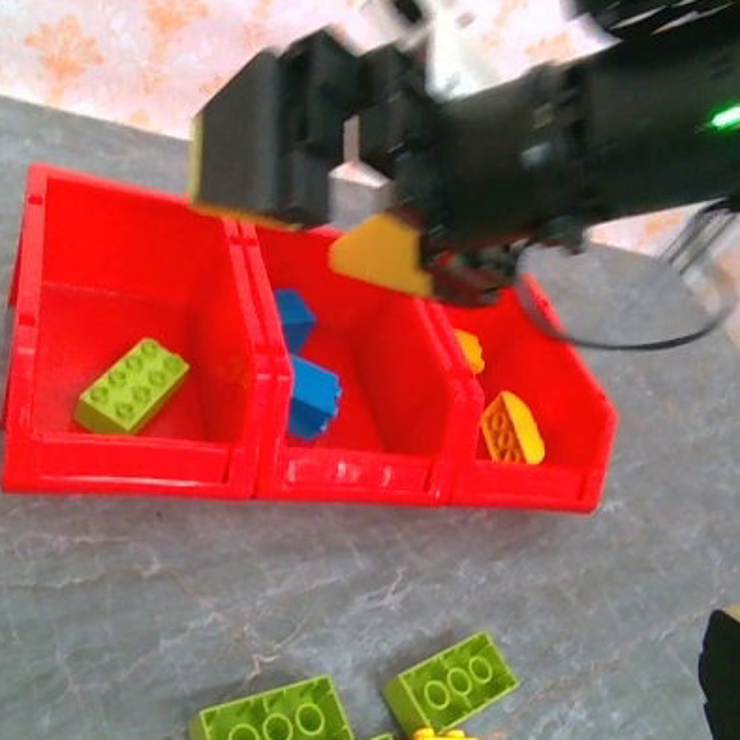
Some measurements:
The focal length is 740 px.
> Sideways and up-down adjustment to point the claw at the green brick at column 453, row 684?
right 2.4 in; down 9.0 in
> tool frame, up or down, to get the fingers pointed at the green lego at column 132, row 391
down
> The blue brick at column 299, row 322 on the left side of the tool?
yes
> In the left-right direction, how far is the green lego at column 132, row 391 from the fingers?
left 4.3 in
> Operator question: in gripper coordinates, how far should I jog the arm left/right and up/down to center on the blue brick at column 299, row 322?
left 0.9 in; down 4.2 in
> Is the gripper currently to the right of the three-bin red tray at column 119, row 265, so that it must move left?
yes
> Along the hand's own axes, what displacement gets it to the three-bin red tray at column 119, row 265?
left 5.3 in; down 2.6 in; forward 14.6 in
